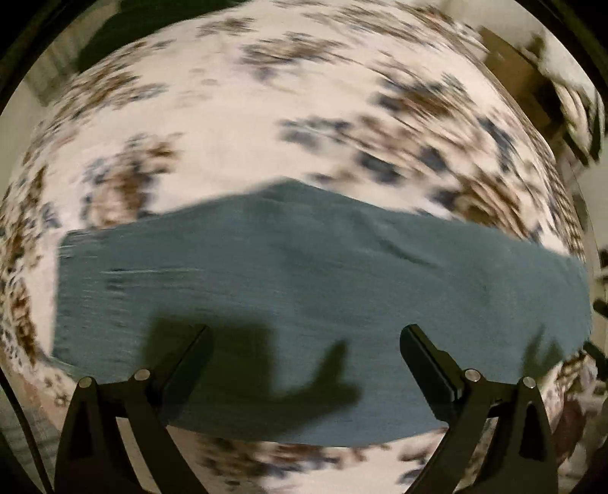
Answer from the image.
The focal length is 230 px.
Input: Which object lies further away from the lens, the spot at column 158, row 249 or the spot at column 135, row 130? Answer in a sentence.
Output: Of the spot at column 158, row 249 and the spot at column 135, row 130, the camera is farther from the spot at column 135, row 130.
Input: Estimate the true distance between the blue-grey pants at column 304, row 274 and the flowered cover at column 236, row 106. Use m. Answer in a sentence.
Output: distance from the blue-grey pants at column 304, row 274 to the flowered cover at column 236, row 106 is roughly 0.248 metres
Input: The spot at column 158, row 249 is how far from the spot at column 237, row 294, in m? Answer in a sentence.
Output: Between the spot at column 237, row 294 and the spot at column 158, row 249, the distance is 0.097 metres.
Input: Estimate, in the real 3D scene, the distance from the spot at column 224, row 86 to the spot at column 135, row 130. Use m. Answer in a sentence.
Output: The actual distance between the spot at column 224, row 86 and the spot at column 135, row 130 is close to 0.162 metres.
